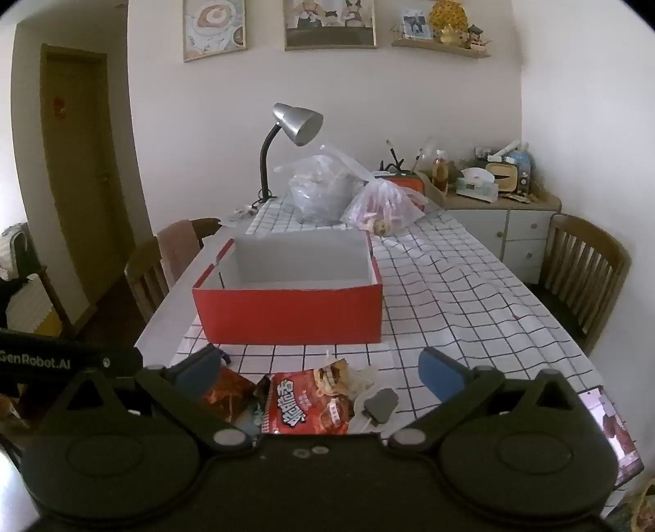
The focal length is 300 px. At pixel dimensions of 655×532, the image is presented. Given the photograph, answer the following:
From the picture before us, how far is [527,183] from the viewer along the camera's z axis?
43.44 inches

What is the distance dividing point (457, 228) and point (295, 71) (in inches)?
35.87

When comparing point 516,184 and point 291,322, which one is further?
point 516,184

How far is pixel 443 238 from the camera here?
2.688 ft

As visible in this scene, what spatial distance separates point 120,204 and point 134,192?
0.586 ft

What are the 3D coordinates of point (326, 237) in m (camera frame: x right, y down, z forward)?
(0.010, -0.080, 0.608)

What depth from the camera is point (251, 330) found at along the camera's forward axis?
1.521ft

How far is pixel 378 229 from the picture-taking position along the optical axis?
84.9 cm

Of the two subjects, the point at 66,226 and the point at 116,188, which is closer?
the point at 66,226

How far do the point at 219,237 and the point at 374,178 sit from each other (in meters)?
0.52

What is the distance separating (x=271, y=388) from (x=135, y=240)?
2.94 meters

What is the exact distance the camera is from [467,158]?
48.57 inches

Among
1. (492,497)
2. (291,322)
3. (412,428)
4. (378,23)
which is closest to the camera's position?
(492,497)

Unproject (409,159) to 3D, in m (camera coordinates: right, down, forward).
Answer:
(0.392, -0.529, 1.250)

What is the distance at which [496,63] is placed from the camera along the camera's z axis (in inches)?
40.15

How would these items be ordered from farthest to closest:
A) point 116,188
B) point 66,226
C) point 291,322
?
1. point 116,188
2. point 66,226
3. point 291,322

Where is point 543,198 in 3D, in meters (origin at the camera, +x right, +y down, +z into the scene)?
(1.005, -0.362, 1.081)

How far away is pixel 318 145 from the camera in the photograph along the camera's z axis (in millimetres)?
1231

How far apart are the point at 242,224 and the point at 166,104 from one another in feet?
2.38

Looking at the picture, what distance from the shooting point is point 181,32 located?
0.92 meters

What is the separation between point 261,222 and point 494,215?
87.7 cm

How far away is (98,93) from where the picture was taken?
1.81m

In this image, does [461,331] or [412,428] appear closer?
[412,428]
